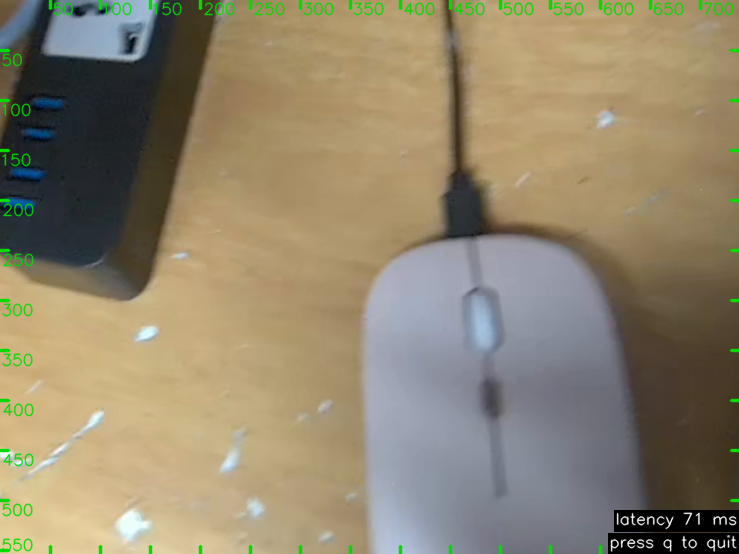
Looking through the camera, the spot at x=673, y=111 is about 0.234 meters away.
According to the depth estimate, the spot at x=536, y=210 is 0.228 meters from the camera.
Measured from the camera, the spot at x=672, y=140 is 0.231 meters away.
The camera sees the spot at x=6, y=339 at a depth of 0.224 meters.
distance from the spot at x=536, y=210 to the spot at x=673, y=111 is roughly 0.041 meters
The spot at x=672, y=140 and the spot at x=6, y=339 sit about 0.195 meters from each other.
